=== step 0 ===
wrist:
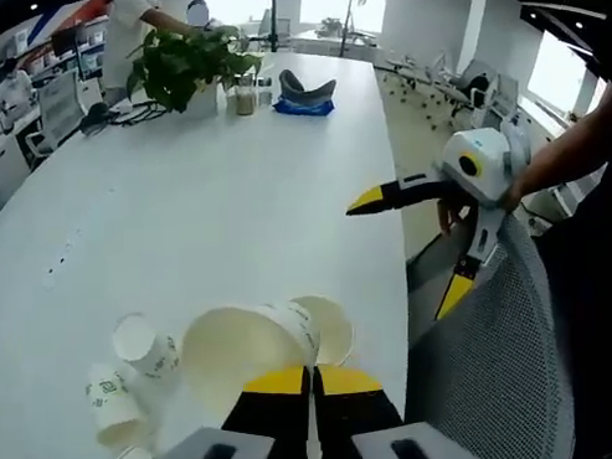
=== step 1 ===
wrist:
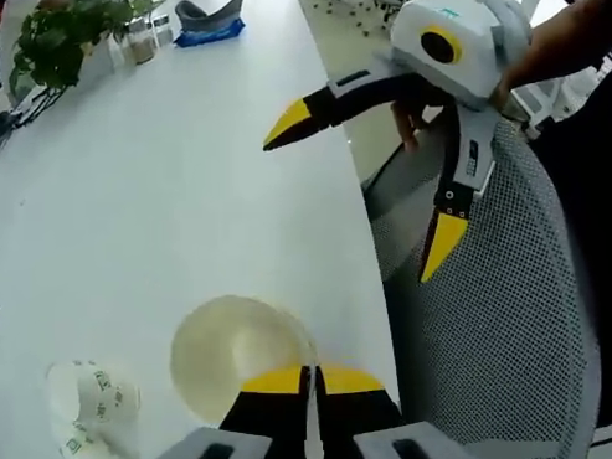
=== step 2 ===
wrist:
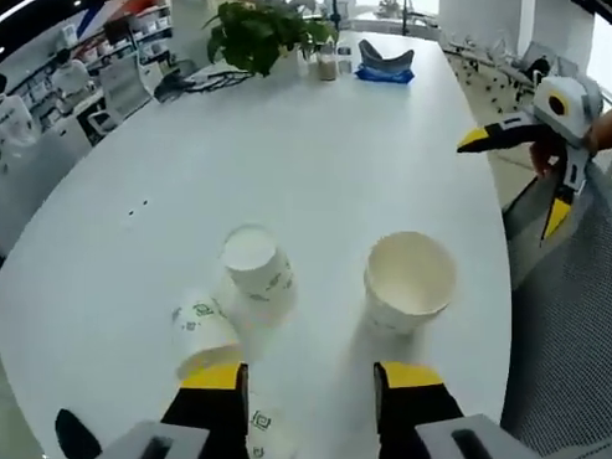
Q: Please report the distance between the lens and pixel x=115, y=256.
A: About 13.8 in
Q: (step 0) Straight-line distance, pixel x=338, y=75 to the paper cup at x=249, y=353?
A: About 53.0 in
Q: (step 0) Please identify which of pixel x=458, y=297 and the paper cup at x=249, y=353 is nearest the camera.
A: The paper cup at x=249, y=353
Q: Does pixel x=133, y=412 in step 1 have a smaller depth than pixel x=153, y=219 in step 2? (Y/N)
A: Y
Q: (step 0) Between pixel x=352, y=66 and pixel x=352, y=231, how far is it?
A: About 54.8 in
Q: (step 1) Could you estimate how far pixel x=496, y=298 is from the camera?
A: About 7.3 in
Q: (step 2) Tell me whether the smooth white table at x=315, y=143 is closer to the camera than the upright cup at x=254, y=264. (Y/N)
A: N
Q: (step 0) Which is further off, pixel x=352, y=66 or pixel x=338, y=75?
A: Pixel x=352, y=66
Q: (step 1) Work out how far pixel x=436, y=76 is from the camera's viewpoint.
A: About 5.4 in
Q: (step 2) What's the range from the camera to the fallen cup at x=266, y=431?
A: About 6.0 in
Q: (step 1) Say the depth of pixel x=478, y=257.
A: About 8.3 in
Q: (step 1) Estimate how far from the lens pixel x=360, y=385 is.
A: About 3.1 in
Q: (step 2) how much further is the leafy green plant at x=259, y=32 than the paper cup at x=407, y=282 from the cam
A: About 12.8 in
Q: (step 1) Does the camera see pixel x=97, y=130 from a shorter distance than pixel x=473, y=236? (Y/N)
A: N
